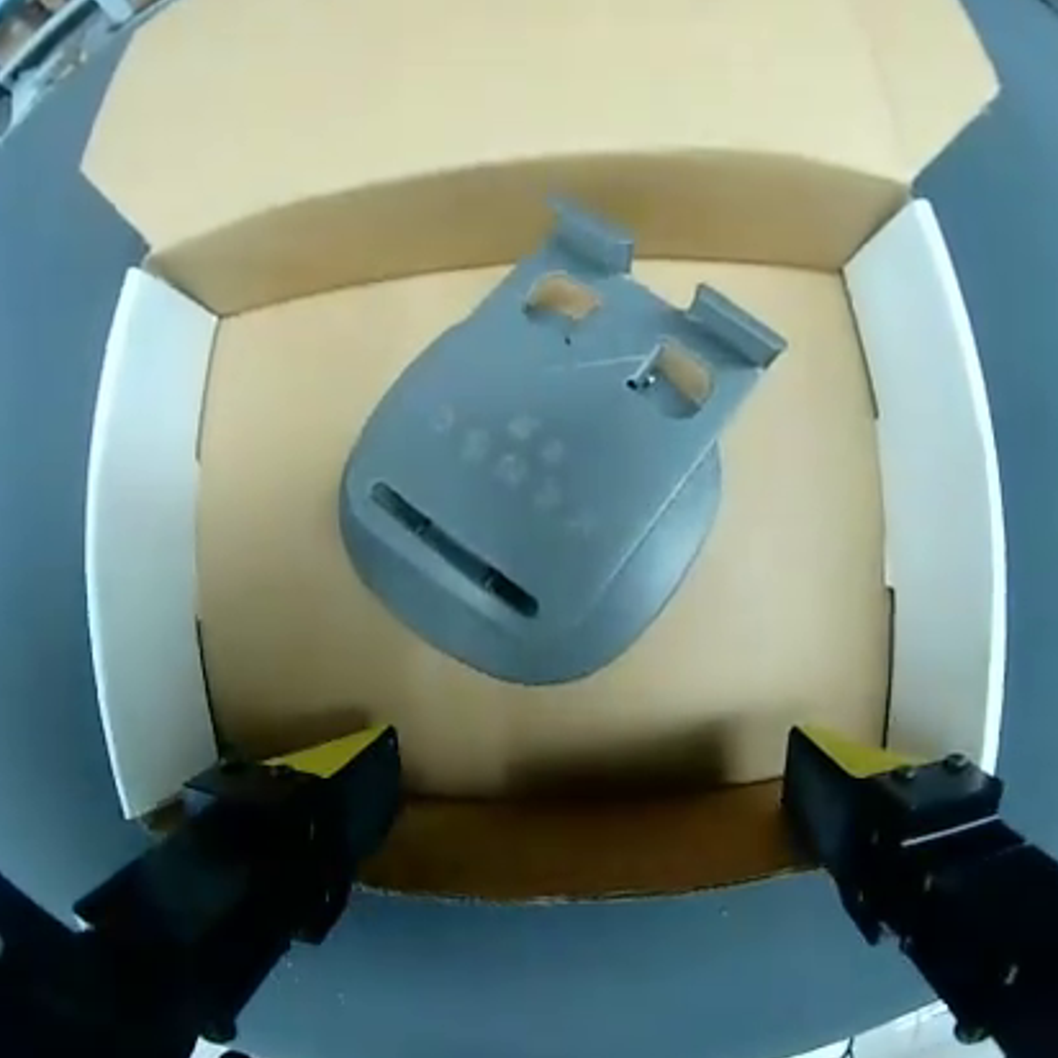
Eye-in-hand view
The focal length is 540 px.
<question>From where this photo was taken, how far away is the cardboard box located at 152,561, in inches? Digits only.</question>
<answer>4.3</answer>
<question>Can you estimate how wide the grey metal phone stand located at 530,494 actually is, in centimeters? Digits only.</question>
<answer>8.2</answer>
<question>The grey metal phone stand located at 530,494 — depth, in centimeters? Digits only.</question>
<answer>11.2</answer>
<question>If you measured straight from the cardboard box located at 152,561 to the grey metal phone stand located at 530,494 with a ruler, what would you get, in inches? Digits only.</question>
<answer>4.1</answer>
